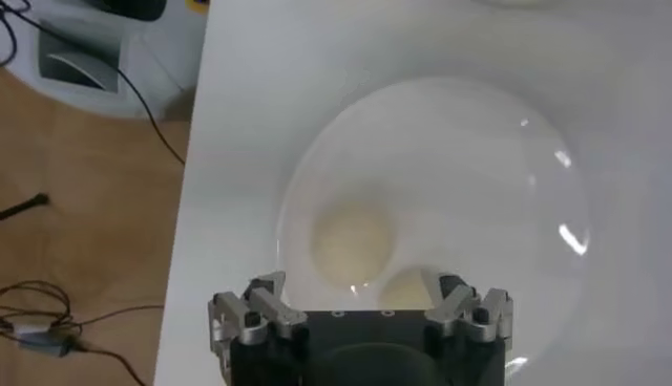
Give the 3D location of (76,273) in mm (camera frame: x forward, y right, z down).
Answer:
(1029, -790, 222)

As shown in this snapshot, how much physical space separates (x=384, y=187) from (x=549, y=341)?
255 millimetres

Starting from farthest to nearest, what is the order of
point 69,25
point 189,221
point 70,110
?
point 70,110 → point 69,25 → point 189,221

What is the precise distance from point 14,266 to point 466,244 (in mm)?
1279

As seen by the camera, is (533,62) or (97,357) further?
(97,357)

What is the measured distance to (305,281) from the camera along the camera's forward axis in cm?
33.7

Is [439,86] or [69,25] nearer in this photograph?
[439,86]

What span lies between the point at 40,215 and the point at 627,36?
136.1cm

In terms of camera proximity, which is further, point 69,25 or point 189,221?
point 69,25

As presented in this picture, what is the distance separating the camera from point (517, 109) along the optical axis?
0.345 metres

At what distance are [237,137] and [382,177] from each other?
0.473ft

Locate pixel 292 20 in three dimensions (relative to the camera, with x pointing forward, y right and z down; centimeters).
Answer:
(32.3, -4.3, -16.8)

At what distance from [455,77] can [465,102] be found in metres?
0.028

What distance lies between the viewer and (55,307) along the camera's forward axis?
3.386ft

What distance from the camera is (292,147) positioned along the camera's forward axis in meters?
0.333

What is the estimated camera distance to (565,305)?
0.376 meters

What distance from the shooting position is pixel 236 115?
0.326m

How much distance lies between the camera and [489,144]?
34.6cm

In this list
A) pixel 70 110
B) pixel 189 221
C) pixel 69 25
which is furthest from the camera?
pixel 70 110

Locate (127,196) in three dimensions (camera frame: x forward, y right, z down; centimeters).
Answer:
(102.3, -62.9, -0.8)

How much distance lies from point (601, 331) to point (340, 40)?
425 mm

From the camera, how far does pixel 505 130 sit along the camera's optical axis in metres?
0.345

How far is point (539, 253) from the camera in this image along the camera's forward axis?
36.5 cm
